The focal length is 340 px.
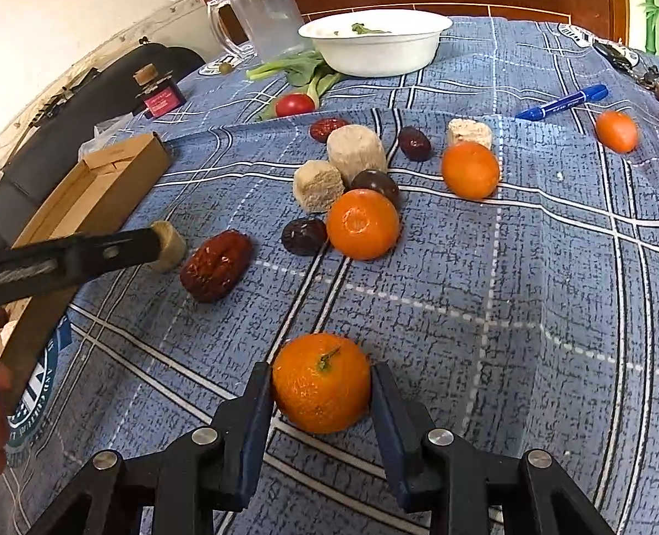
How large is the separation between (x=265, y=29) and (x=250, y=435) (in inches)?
17.69

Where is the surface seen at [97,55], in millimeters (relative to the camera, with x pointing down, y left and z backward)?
(-942, 989, -986)

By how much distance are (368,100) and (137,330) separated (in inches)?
9.86

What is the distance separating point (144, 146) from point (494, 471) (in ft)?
1.123

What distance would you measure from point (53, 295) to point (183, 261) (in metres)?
0.135

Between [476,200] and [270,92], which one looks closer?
[476,200]

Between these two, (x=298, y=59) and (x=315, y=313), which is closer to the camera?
(x=315, y=313)

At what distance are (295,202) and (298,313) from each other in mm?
79

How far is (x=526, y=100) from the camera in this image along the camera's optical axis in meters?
0.214

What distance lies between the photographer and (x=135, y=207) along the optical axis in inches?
11.02

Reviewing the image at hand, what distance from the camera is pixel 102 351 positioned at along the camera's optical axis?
0.179 metres

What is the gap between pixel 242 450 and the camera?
71mm

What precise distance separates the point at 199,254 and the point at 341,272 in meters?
0.076

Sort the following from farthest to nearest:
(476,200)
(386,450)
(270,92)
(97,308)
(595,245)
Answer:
(270,92) > (97,308) > (476,200) > (595,245) > (386,450)

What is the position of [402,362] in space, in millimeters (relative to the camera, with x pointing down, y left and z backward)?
(38, -29, -128)

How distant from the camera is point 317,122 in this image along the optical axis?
0.779 ft

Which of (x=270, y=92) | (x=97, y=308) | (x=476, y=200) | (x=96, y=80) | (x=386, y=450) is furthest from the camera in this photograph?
(x=96, y=80)

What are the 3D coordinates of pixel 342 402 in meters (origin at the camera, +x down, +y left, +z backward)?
(0.043, -0.004, -0.100)

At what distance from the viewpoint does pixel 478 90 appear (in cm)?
23.7

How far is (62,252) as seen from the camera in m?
0.100

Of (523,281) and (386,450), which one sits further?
(523,281)

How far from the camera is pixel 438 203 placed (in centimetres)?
17.4

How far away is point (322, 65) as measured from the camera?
0.316 m
